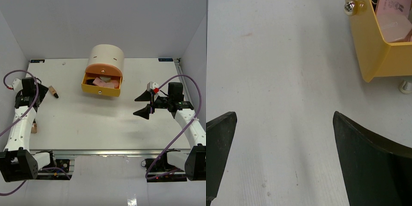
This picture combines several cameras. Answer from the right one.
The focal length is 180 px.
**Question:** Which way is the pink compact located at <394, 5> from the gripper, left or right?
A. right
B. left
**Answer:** A

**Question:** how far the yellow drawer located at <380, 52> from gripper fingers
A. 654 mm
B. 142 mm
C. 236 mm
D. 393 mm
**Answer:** B

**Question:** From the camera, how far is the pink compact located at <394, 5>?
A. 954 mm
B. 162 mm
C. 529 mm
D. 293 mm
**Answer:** D

